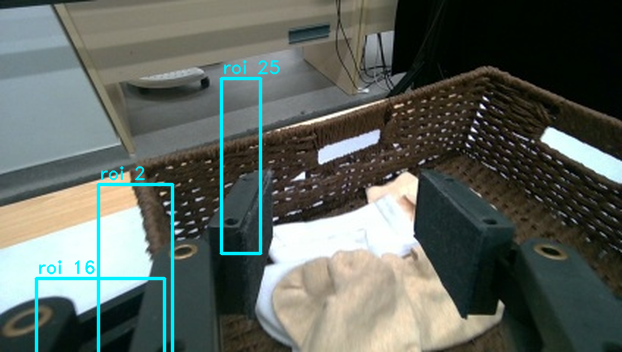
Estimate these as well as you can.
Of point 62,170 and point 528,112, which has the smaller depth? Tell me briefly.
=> Point 528,112 is closest.
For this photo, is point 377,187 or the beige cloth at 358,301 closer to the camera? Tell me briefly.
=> The beige cloth at 358,301 is the nearer one.
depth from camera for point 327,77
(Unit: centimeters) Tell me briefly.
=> Looks like 198.8 centimeters.
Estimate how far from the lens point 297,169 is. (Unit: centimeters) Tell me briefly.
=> 30.6 centimeters, roughly.
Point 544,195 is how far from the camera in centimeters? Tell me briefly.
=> 35.1 centimeters, roughly.
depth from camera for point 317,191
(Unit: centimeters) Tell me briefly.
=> Depth: 33.1 centimeters.
